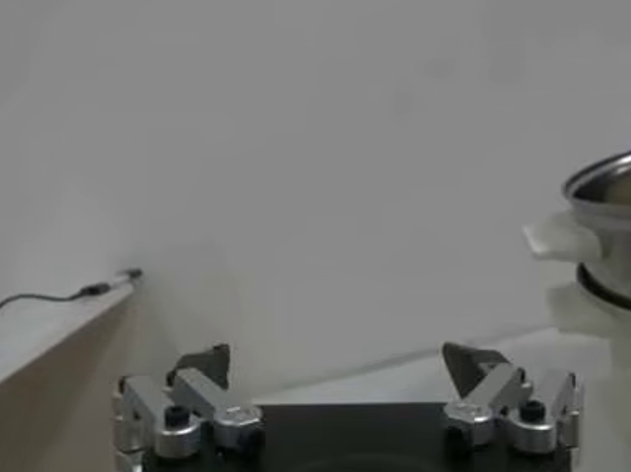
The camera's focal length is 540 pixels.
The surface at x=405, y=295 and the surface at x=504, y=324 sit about 13.4 cm from each other.
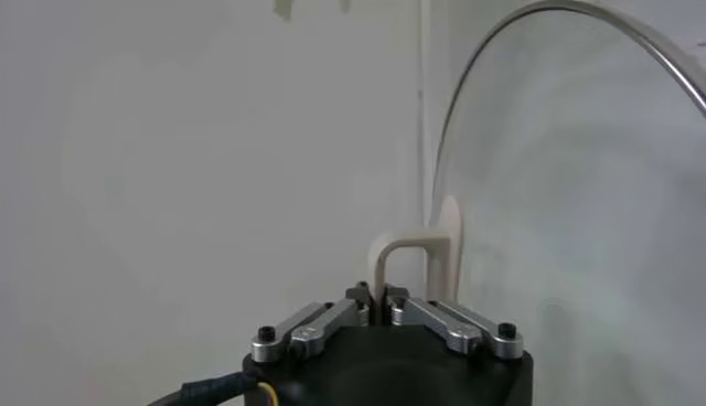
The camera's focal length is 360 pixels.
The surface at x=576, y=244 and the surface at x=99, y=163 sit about 69.4 cm from each other.
